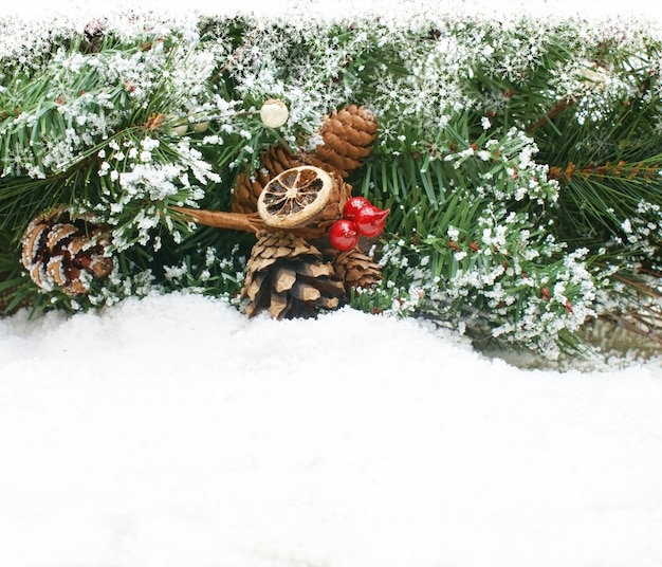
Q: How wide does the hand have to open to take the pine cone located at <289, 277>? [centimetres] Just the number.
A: 5.0
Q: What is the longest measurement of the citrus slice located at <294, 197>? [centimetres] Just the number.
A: 4.1
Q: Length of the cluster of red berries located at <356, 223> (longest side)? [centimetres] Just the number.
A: 3.4
